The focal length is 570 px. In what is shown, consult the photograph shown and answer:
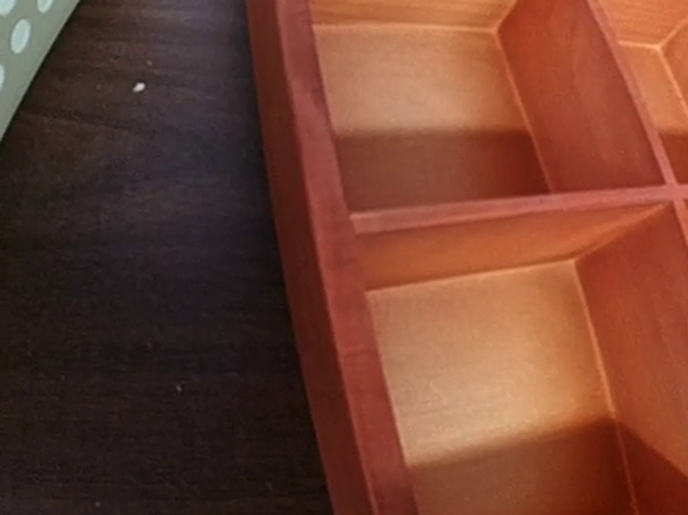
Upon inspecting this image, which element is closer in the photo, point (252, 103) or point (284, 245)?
point (284, 245)

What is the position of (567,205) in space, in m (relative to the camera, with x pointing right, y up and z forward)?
(0.048, 0.011, 0.115)

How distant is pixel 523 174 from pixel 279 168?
79 mm

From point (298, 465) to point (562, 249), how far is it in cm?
8.8

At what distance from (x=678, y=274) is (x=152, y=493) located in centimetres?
13.6

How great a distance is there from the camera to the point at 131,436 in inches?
4.98

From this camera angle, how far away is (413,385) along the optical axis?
0.141 metres

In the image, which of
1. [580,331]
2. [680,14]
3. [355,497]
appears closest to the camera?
[355,497]

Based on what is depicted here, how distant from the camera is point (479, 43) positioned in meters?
0.177

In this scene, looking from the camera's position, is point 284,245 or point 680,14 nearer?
point 284,245

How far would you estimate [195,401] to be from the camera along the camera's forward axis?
0.434ft

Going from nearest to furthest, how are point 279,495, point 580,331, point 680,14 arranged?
point 279,495 < point 580,331 < point 680,14

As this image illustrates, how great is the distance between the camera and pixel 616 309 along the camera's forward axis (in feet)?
0.464

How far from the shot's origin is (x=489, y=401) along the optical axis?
0.142 meters

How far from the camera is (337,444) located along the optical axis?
10.6cm

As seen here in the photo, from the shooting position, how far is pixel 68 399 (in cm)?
12.6

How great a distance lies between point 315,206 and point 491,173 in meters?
0.083

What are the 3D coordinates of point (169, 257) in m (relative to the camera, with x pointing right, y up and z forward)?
(-0.045, 0.000, 0.142)

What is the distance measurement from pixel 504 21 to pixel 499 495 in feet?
0.487

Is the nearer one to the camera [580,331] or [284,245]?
[284,245]

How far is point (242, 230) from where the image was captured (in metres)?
0.148

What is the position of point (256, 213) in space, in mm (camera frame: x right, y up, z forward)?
(-23, 12, 150)

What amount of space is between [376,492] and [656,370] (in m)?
0.087
